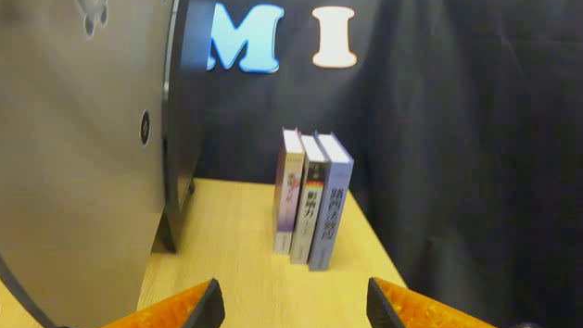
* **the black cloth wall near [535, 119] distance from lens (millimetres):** 556
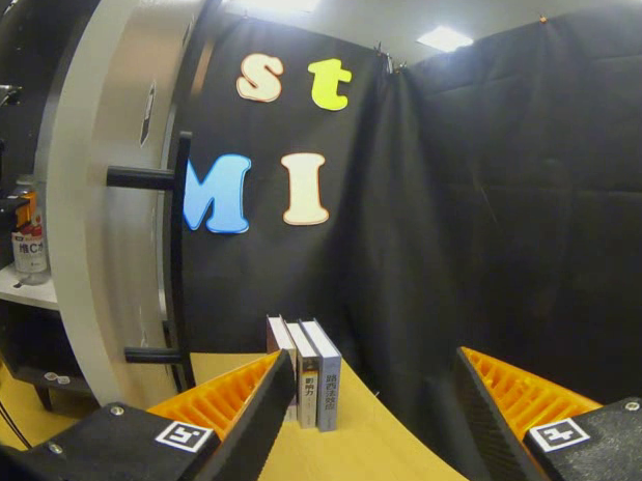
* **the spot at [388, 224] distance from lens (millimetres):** 1104
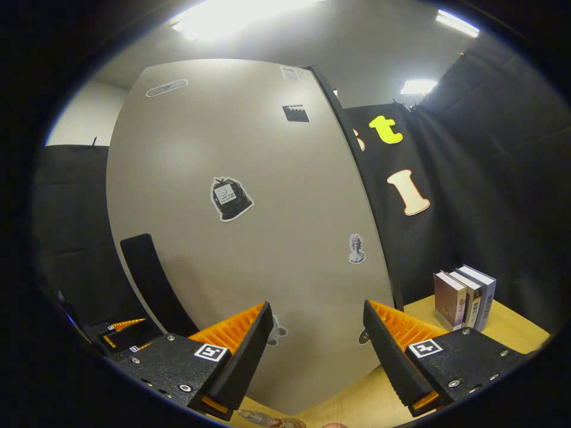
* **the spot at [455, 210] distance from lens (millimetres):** 697
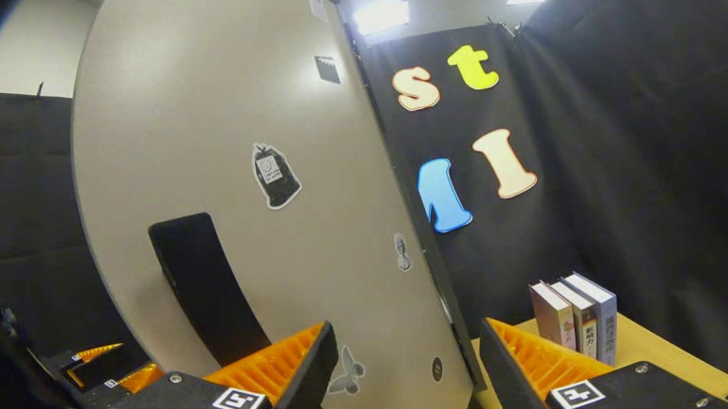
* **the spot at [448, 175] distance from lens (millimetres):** 1032
